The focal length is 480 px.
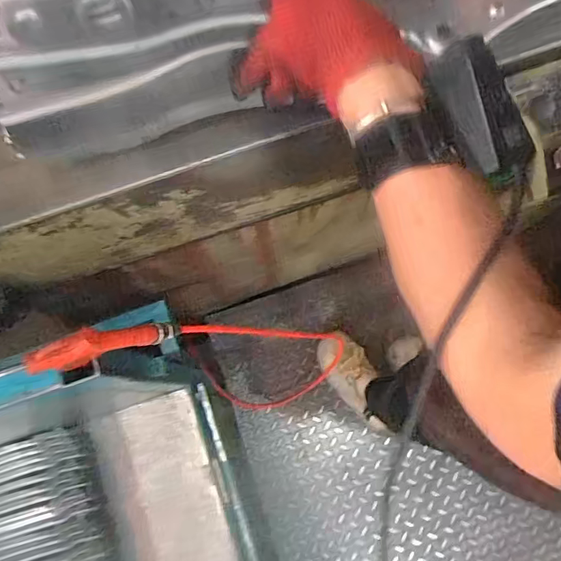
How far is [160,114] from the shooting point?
47.0 centimetres

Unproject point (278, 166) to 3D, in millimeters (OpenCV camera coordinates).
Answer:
(-2, -128, 543)

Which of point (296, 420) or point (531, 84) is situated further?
point (296, 420)

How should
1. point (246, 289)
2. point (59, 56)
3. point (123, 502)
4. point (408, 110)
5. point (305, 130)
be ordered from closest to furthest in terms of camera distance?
1. point (408, 110)
2. point (59, 56)
3. point (305, 130)
4. point (123, 502)
5. point (246, 289)

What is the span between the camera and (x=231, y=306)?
118.8 centimetres

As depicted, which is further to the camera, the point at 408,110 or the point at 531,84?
the point at 531,84

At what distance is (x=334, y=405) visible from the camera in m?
1.151

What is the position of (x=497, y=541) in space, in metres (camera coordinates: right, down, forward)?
(0.491, 0.590, 1.084)

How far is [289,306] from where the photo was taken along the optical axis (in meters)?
1.208

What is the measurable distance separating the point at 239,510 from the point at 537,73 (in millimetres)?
759

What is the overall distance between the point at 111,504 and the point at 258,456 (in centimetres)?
40.7

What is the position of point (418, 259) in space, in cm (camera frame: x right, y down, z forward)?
(7.4, -1.1, 25.9)

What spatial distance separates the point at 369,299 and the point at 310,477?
0.450 m

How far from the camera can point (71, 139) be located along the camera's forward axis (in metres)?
0.453

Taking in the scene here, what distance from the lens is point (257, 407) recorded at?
110.7 centimetres

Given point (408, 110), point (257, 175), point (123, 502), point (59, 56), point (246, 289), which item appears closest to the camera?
point (408, 110)

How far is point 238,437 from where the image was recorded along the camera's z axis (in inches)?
44.46

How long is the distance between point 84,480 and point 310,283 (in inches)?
26.81

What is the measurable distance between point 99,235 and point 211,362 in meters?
0.670

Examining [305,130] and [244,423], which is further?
[244,423]

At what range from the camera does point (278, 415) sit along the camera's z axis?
1154 millimetres

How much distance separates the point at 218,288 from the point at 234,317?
0.678 ft

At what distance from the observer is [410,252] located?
0.262 metres
